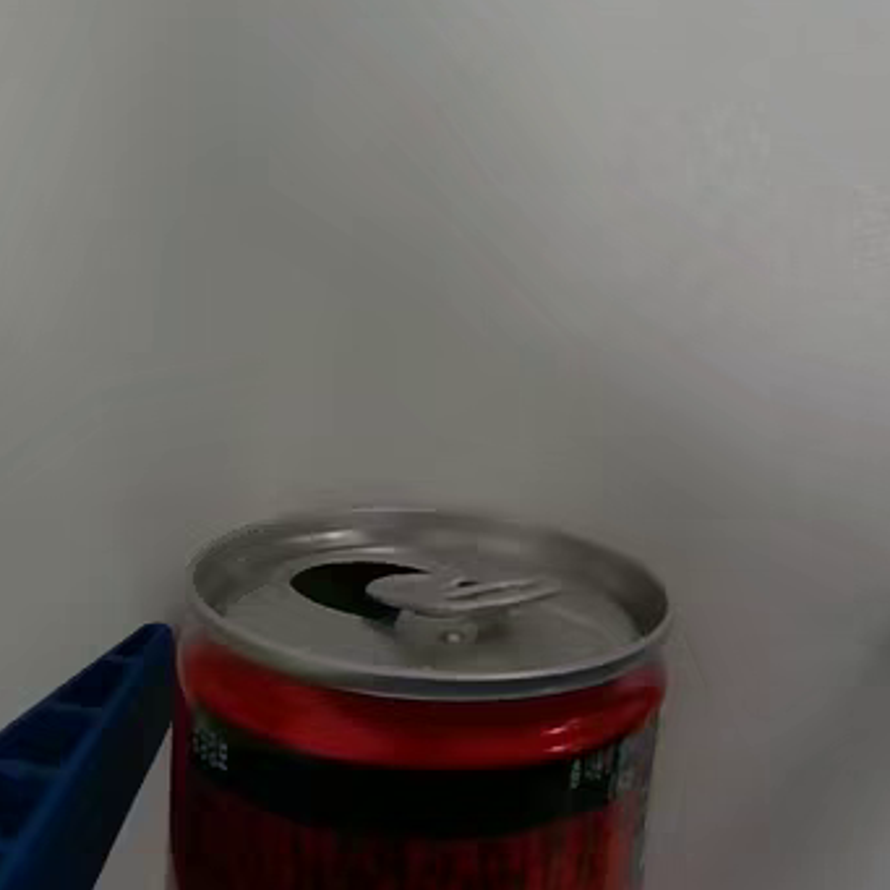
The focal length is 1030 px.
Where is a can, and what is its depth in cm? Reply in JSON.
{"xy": [405, 826], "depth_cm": 8.8}
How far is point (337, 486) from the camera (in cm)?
13.8
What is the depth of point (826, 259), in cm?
13.4
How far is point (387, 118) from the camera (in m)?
0.13
